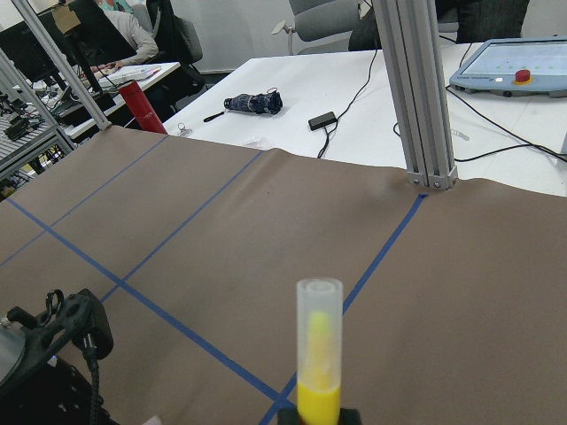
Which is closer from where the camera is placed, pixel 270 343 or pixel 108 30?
pixel 270 343

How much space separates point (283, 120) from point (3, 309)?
83.1 cm

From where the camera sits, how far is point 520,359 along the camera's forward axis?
0.40 m

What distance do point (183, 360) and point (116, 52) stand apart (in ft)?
6.25

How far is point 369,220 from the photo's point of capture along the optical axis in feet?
2.02

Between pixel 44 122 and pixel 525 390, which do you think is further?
pixel 44 122

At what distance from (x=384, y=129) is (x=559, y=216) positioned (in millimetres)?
539

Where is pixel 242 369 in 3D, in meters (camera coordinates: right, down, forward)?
(-0.051, 0.195, 0.502)

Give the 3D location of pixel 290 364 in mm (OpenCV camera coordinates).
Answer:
(8, 182, 484)

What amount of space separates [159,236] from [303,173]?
304mm

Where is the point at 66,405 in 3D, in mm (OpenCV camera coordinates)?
(-200, 179, 375)

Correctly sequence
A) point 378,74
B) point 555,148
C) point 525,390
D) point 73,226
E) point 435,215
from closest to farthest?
point 525,390, point 435,215, point 555,148, point 73,226, point 378,74

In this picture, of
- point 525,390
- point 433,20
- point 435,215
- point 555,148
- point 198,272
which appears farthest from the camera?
point 555,148

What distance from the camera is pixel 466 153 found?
815 mm

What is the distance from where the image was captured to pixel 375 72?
123.9 centimetres

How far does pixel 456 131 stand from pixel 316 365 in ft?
2.81

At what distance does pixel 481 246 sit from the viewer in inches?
20.07

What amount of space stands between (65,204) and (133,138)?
0.989 ft

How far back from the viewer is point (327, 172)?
2.465 feet

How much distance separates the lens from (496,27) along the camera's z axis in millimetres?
1205

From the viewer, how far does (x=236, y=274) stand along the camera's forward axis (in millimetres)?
634

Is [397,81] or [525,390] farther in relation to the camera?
[397,81]

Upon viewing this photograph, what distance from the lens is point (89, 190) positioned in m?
1.08
